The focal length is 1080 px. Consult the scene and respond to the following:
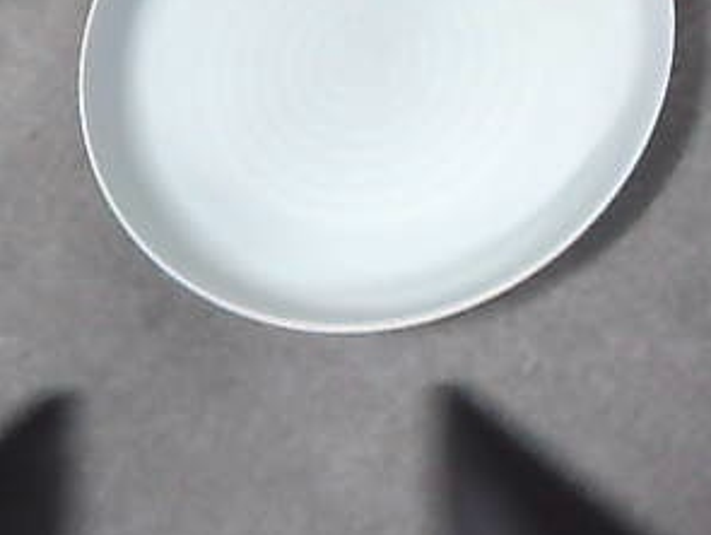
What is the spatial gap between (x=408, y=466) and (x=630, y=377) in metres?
0.07

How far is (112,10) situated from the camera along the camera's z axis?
1.175ft

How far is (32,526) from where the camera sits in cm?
10.1

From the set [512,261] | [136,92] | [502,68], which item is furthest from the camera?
[136,92]

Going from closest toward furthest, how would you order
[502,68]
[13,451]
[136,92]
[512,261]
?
[13,451]
[512,261]
[502,68]
[136,92]

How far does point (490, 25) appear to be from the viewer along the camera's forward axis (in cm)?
34.0

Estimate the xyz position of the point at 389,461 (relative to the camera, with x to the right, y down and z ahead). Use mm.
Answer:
(9, 55, 318)

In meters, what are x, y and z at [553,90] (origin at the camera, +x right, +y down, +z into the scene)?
(0.059, -0.053, 0.330)

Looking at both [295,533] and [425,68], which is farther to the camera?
[425,68]

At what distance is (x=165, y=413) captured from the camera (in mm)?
335

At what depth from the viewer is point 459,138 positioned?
33.3 centimetres

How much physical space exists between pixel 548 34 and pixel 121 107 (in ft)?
0.46

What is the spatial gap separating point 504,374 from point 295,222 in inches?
3.04

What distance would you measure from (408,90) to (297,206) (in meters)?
0.05

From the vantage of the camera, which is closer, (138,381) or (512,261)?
(512,261)

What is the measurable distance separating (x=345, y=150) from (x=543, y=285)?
72mm

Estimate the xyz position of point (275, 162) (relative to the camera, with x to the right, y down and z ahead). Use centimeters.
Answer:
(-2.5, -3.3, 34.4)

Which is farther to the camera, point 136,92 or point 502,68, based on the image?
point 136,92

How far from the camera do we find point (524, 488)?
0.10 metres

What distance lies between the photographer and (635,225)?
32.0 cm

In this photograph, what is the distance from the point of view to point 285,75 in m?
0.35

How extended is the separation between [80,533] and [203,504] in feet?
0.13

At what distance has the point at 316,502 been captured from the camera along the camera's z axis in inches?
12.57
